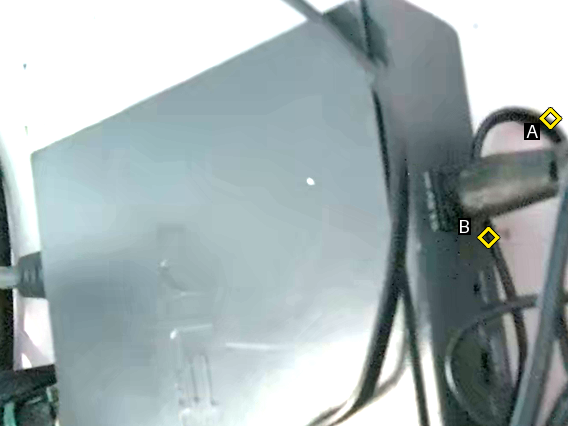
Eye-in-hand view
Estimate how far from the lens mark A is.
About 3.4 in.
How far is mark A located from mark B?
~0.8 in
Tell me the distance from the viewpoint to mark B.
About 3.5 in from the camera.
